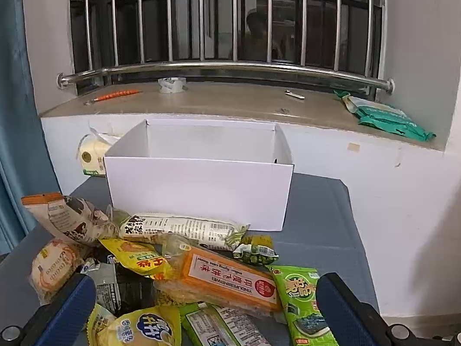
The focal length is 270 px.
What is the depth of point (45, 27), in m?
0.67
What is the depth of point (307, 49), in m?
0.83
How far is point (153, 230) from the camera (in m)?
0.37
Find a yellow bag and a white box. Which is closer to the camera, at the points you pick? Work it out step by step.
Yellow bag: pixel (139, 341), depth ≈ 20.7 cm
White box: pixel (204, 168), depth ≈ 37.7 cm
Compare the depths: 20.7 < 37.7
Answer: yellow bag
